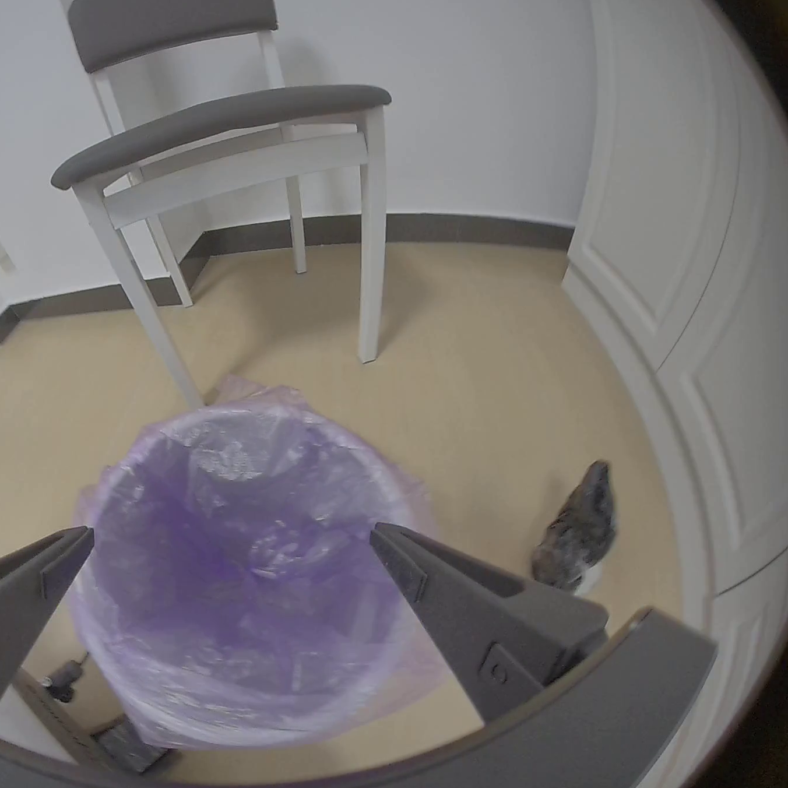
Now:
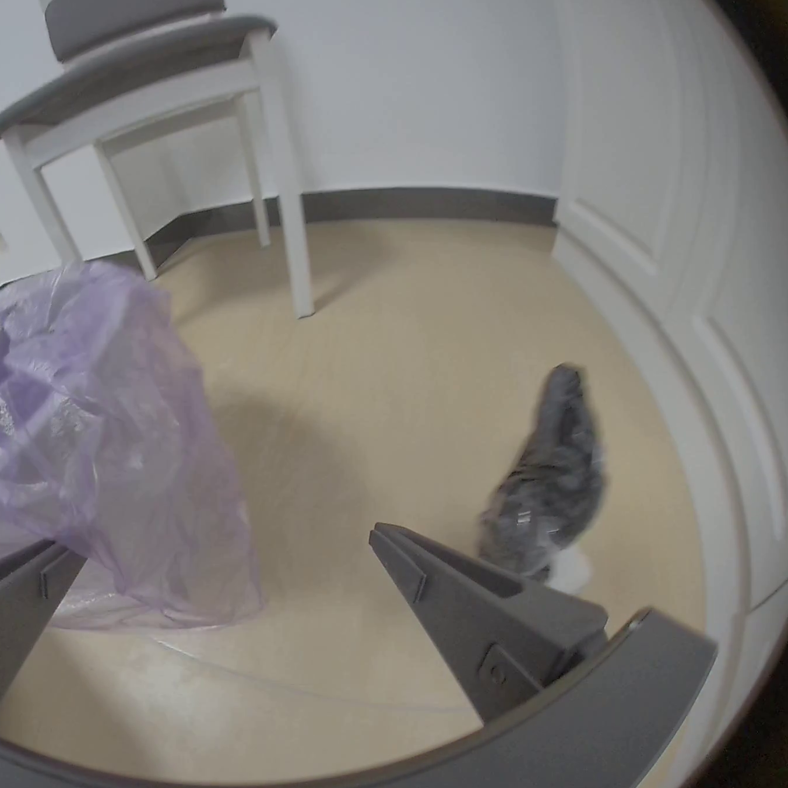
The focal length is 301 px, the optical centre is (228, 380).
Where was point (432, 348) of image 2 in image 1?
[481, 396]
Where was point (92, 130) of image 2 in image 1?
[186, 194]
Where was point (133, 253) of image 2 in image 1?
[170, 280]
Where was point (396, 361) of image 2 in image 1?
[455, 410]
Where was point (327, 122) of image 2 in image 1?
hidden
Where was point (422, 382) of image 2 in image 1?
[478, 430]
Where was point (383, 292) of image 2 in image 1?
[430, 334]
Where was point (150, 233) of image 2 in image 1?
[182, 256]
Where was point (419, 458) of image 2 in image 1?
[483, 498]
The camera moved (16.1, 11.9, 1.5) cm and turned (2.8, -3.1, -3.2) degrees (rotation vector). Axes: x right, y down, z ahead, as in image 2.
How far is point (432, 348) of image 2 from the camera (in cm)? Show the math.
In image 1: (481, 396)
Lens distortion: too large to triangulate
Depth by eye ≈ 38.4 cm
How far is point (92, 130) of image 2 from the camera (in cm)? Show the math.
In image 1: (186, 194)
Lens distortion: too large to triangulate
Depth by eye ≈ 29.1 cm
